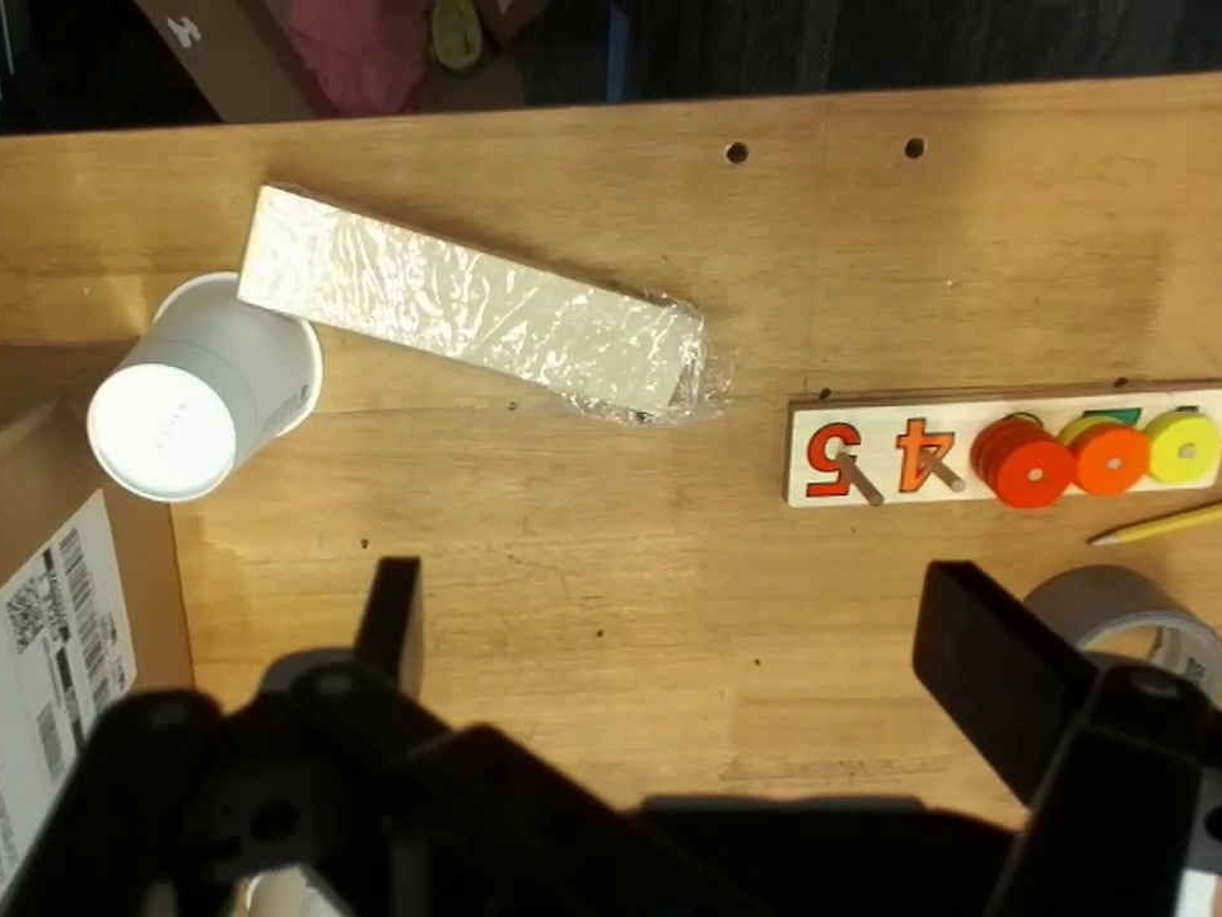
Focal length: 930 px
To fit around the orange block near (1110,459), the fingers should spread 0.037 meters.
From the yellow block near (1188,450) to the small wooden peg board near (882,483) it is 0.150 meters.
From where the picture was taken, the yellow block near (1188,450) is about 0.474 meters away.
